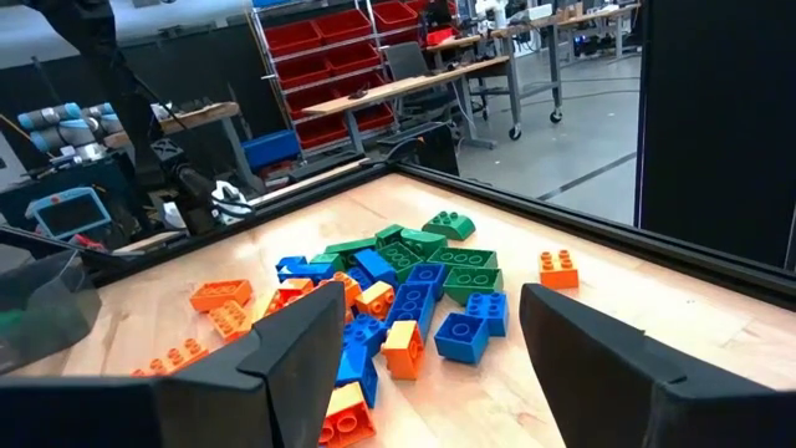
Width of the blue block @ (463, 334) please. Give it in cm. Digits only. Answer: 3.8
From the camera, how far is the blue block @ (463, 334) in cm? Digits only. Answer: 30.7
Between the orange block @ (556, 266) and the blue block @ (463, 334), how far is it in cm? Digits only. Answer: 11.9
